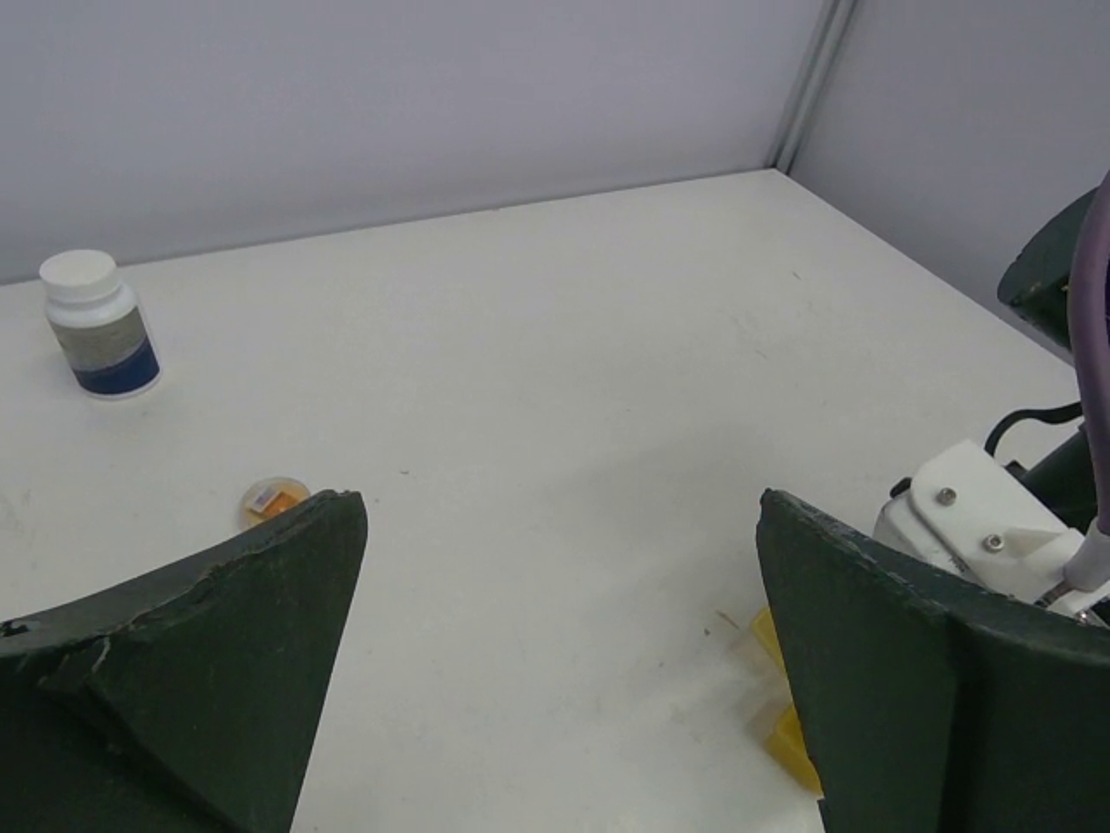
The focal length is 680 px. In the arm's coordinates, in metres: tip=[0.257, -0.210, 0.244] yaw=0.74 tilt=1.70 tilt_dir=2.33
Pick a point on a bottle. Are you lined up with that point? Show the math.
Bottle: pixel (94, 316)
Where the gripper would land if lowered straight down: (479, 828)
Error right in the image ≈ -0.257 m
Error up in the image ≈ 0.235 m
Image right, in the arm's axes = (cos(yaw), sin(yaw)) = (cos(0.74), sin(0.74)) = (0.738, 0.674)
Image up, in the arm's axes = (-sin(yaw), cos(yaw)) = (-0.674, 0.738)
Move = error right × image right + error up × image up = -0.257 × (0.738, 0.674) + 0.235 × (-0.674, 0.738) = (-0.348, 0.000) m
Target = tip + move = (0.257, -0.210) + (-0.348, 0.000) = (-0.091, -0.210) m
Distance to move = √((-0.348)² + 0.000²) = 0.348 m
Lined up (within 0.02 m)? 0.348 ≥ 0.02, so no
